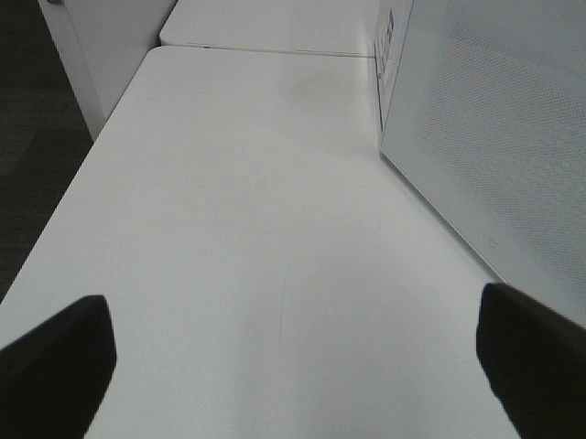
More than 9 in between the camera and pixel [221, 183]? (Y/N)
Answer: Y
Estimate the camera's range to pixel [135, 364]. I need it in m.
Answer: Maybe 0.363 m.
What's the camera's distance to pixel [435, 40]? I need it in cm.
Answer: Somewhere near 39.8 cm.
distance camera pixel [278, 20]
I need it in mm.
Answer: Estimated at 774 mm.
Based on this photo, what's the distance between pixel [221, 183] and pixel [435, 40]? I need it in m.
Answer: About 0.261 m apart.
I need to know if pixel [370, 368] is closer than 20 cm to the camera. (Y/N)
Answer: N
